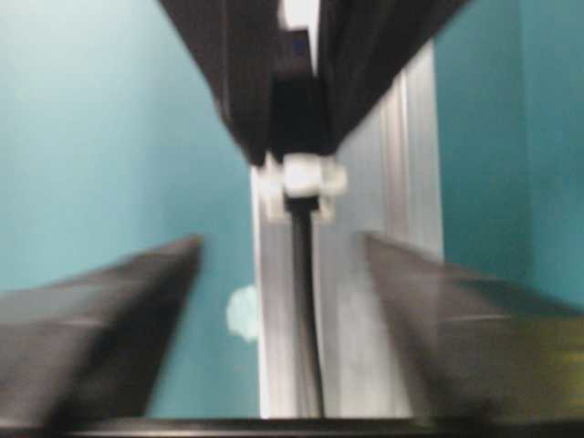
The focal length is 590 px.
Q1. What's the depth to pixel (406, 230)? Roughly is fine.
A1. 19 centimetres

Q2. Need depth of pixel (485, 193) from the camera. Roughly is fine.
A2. 22 centimetres

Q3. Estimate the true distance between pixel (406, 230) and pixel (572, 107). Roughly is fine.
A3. 9 centimetres

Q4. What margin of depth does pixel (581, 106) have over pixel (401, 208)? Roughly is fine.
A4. 3 centimetres

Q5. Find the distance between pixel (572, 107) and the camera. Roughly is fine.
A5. 22 centimetres

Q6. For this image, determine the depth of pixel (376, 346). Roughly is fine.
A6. 19 centimetres

